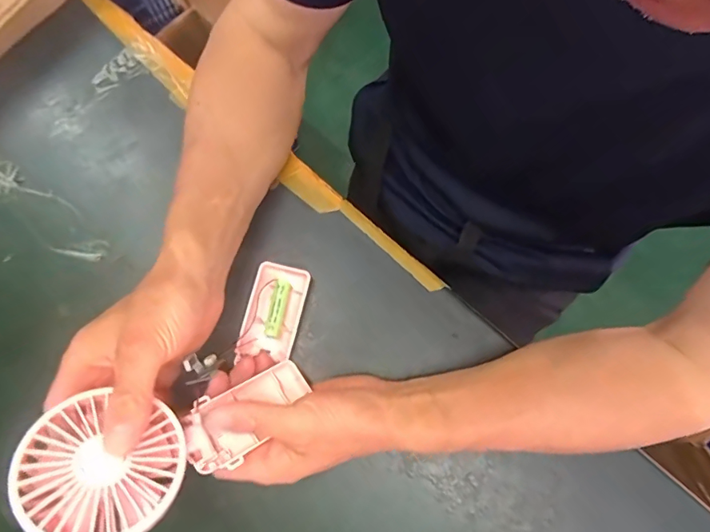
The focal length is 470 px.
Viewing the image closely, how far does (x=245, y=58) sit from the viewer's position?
0.38m

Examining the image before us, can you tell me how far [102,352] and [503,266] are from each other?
0.38 metres

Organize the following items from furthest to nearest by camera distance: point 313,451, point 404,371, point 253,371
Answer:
point 404,371 → point 253,371 → point 313,451

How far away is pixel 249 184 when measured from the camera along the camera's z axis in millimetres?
383

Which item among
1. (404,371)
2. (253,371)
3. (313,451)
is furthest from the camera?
(404,371)

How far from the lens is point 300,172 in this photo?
440mm

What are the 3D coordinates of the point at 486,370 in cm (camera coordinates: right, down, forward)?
(10.2, 8.1, 36.3)

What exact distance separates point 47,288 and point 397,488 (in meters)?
0.35

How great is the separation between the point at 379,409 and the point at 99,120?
1.246 feet

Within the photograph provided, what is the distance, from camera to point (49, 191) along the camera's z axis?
434 mm

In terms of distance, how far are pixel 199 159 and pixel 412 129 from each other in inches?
8.26

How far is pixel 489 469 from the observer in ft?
1.25

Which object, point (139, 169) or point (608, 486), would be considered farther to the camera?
point (139, 169)

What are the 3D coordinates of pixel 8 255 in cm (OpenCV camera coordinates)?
(-31.2, -1.0, 42.0)

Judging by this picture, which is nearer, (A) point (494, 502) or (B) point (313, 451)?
(B) point (313, 451)

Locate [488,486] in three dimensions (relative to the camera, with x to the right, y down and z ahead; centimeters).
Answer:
(10.7, 17.9, 37.7)

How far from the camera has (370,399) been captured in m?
0.33

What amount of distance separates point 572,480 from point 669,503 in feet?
0.24

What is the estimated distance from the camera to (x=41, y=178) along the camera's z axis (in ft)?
1.43

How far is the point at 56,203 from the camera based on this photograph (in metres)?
0.43

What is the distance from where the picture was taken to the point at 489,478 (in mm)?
378

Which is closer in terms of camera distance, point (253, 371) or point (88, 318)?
point (253, 371)

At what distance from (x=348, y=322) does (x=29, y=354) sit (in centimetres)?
27.6
